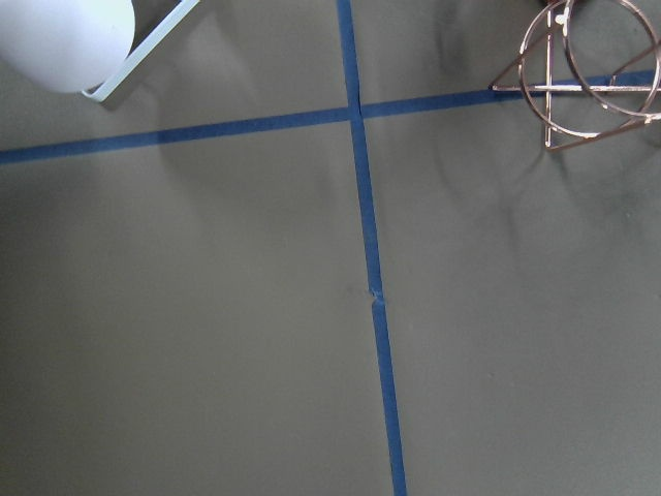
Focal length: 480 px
How far does the camera sit from the spot at pixel (337,431)?
A. 53.1 centimetres B. 24.2 centimetres C. 78.6 centimetres D. 35.9 centimetres
-> D
I'd like to know the distance between the spot at pixel (551,402) and the spot at pixel (96,434).
A. 19.3 centimetres B. 34.1 centimetres
-> B
Estimate the camera's range to the spot at pixel (32,134).
A. 17.9 centimetres B. 34.8 centimetres
-> B
Find out if the spot at pixel (184,435) is farther than 19 centimetres from the camera
A. No B. Yes
-> B
Estimate the true distance between the spot at pixel (32,134) and the spot at pixel (337,431).
A. 31.2 centimetres B. 54.7 centimetres
-> A
Based on this photo, what's the distance between the spot at pixel (3,209) and the spot at pixel (69,423)?
A. 7.9 centimetres B. 16.6 centimetres C. 3.7 centimetres
-> B
the depth at the spot at pixel (96,434)?
A. 36.1 centimetres B. 20.7 centimetres C. 62.8 centimetres
-> A
what is distance of the spot at pixel (69,423) to the camera
A. 25.1 centimetres B. 36.1 centimetres
-> B
